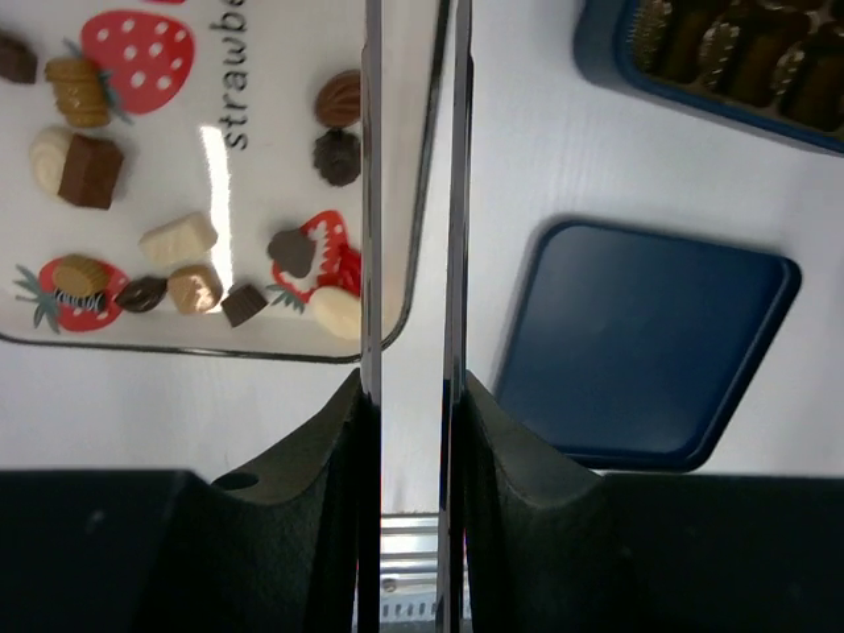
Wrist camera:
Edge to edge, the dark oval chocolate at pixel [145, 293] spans 2.5 cm.
